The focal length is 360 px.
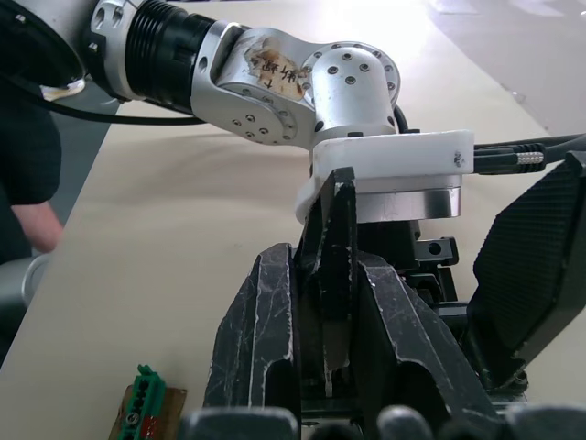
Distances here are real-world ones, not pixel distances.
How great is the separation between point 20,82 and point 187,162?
0.111 m

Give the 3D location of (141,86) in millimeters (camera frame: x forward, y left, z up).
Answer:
(225, 96, 82)

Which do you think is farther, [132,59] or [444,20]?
[444,20]

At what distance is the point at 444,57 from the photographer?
1.281 feet

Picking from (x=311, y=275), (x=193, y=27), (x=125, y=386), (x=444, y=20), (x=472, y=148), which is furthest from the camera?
(x=444, y=20)

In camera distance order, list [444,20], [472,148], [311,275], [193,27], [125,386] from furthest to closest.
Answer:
[444,20] > [193,27] > [125,386] > [472,148] > [311,275]

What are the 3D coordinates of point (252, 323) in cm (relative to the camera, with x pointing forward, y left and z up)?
(6.4, 0.7, -1.9)

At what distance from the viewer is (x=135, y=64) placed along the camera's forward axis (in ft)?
0.707

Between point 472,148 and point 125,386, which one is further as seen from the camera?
point 125,386

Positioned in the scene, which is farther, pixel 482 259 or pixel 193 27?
pixel 193 27

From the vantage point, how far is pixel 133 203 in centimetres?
23.7

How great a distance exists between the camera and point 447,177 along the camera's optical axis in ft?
0.349

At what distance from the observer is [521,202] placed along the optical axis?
0.299 ft

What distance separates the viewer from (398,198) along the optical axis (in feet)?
0.364

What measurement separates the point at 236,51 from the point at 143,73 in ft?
0.197

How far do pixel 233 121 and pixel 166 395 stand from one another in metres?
0.153

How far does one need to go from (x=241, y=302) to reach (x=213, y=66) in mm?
176

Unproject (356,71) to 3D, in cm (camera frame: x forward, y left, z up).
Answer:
(18.9, -3.3, 7.6)

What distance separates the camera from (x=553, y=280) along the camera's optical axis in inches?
3.11

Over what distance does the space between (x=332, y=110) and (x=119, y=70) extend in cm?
13.5

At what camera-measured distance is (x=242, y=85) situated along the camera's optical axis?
0.667 ft

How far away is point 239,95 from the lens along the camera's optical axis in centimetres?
20.8

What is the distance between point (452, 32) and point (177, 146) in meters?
0.365
